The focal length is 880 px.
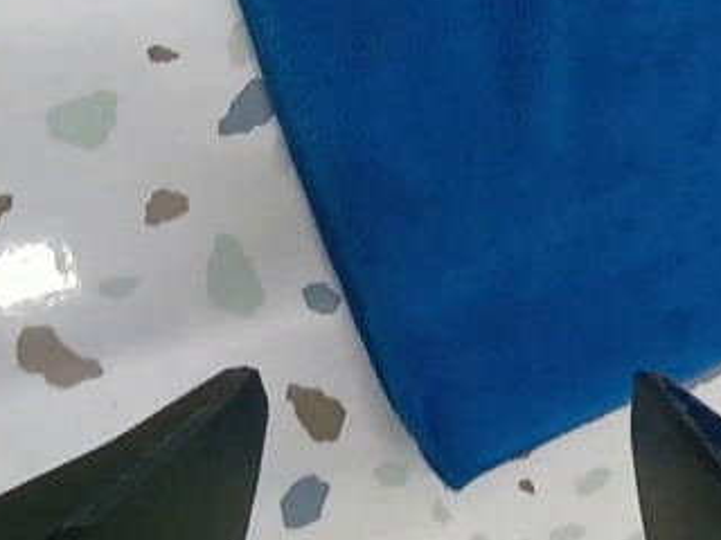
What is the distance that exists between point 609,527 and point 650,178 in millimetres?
109

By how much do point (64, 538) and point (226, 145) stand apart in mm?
130

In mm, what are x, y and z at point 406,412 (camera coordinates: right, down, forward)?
(12, 37, 228)

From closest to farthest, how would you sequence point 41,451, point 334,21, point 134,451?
point 134,451, point 334,21, point 41,451

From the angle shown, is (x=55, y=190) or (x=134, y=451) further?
(x=55, y=190)

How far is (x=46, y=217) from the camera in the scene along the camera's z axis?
202 millimetres

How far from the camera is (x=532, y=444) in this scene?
0.788 ft

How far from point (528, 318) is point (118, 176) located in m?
0.105

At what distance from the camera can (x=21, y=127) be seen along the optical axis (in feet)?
0.641

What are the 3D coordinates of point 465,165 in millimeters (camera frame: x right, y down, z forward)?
(26, -25, 211)

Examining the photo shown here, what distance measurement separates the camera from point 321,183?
20.8 centimetres

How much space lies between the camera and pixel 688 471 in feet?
0.341

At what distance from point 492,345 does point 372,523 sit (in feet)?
0.195

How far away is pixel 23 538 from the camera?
0.278 ft

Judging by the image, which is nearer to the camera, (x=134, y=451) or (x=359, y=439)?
(x=134, y=451)

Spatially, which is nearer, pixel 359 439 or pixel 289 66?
pixel 289 66

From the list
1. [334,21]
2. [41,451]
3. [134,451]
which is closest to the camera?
[134,451]

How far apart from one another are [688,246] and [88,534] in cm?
18.5

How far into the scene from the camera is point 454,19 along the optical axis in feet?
0.654

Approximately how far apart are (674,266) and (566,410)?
0.162 ft

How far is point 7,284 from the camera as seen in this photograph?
20.5cm

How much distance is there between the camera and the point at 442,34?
20.0cm

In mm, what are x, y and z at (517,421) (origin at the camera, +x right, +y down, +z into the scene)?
(42, 41, 235)
